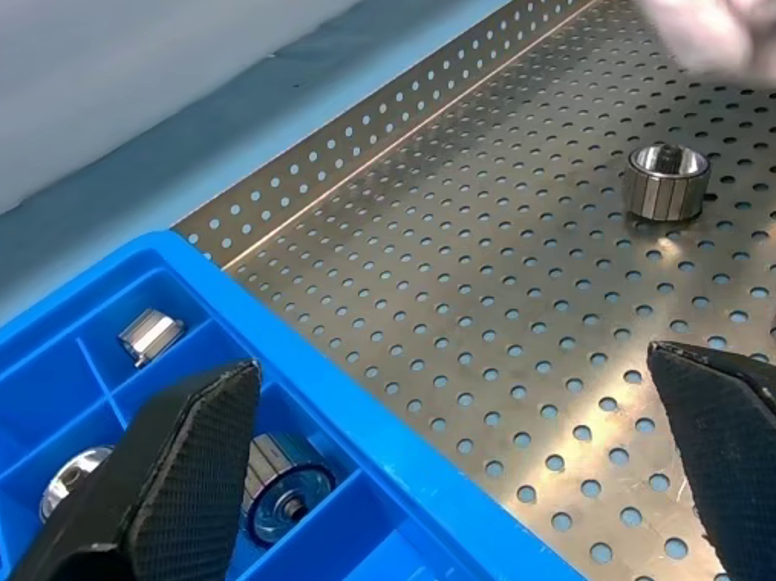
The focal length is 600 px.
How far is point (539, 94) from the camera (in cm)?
42.3
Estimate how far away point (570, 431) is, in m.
0.224
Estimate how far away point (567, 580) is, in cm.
12.7
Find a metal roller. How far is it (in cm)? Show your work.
Location: (666, 176)
Opposite edges: (625, 175), (705, 190)
Span in pixels = sqrt((705 - 625)^2 + (190 - 175)^2) = 81 px
Physical span: about 3.8 cm
Depth = focal length * physical span / span in pixels = 600 * 3.8 / 81 = 28.1 cm
